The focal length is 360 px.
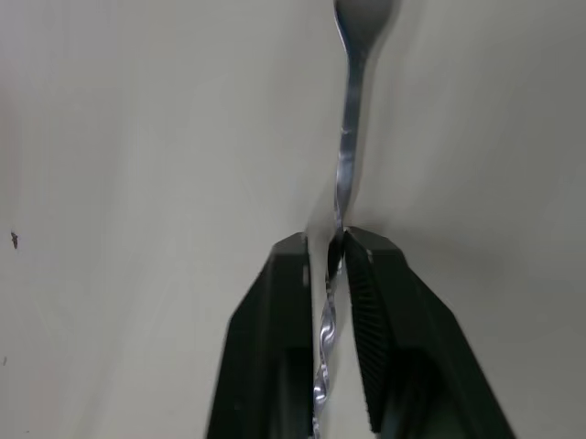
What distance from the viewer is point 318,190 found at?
10.2 centimetres

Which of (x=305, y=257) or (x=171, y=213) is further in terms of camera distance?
(x=171, y=213)

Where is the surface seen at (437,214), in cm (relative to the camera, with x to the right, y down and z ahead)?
(3.8, -0.1, 9.4)

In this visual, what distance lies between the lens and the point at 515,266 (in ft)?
0.295

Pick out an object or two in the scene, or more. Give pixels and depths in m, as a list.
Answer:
- long spoon (345, 147): 0.098 m

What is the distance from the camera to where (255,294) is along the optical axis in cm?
7.2

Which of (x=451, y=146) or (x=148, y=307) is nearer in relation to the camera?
(x=451, y=146)

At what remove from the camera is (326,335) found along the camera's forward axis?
0.108 meters

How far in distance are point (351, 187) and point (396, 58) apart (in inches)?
1.36

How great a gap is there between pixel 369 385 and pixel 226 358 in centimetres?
3.1

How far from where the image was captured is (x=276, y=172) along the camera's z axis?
0.105m

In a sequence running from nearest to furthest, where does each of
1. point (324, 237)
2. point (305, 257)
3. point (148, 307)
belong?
1. point (305, 257)
2. point (324, 237)
3. point (148, 307)

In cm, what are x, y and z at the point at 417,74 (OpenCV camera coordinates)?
(3.1, -3.6, 9.0)

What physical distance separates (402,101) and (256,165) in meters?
0.044

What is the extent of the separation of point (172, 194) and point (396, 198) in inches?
2.80

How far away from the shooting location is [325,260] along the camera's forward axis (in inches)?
4.20

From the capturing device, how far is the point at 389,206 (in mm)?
97

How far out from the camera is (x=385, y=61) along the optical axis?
0.091 metres
